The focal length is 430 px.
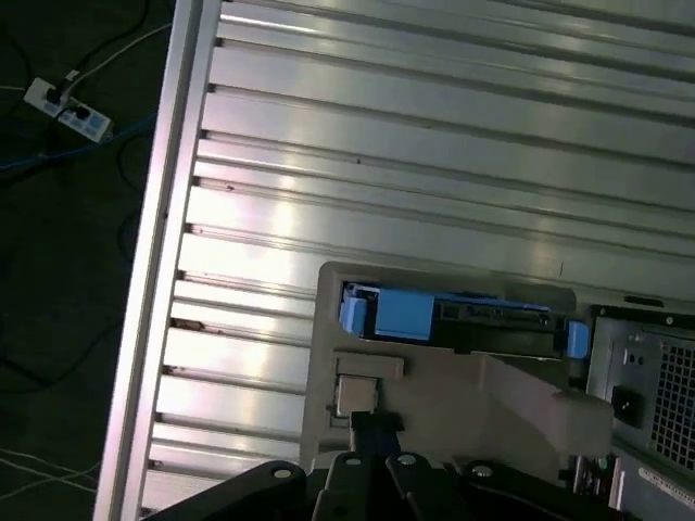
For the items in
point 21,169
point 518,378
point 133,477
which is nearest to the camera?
point 518,378

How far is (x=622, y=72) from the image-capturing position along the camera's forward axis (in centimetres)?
37.3

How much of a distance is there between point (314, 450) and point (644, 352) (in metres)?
0.265

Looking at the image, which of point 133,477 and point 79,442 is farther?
point 79,442

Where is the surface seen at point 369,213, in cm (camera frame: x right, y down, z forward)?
(2.1, -4.4, 36.6)

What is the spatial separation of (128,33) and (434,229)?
123.3cm

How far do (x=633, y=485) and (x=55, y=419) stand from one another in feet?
4.418

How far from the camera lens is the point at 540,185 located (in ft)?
1.213

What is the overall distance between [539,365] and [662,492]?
0.379ft

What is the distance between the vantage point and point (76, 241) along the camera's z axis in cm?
116.6

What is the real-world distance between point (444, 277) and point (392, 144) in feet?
0.396

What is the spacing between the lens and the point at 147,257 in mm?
356

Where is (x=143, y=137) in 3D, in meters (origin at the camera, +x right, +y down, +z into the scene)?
(-0.555, -0.354, 1.180)

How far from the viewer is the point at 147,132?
46.50 inches

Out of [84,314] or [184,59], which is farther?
[84,314]

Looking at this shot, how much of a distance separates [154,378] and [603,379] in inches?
14.66

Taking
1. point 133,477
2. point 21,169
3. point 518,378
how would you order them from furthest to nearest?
point 21,169
point 133,477
point 518,378

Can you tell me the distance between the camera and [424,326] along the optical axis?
0.663ft

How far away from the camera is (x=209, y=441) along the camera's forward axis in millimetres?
358

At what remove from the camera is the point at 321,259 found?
14.27 inches

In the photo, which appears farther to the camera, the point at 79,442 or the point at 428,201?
the point at 79,442

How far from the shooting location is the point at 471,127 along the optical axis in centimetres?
37.0

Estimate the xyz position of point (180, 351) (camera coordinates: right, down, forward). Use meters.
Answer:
(-0.137, 0.071, 0.358)
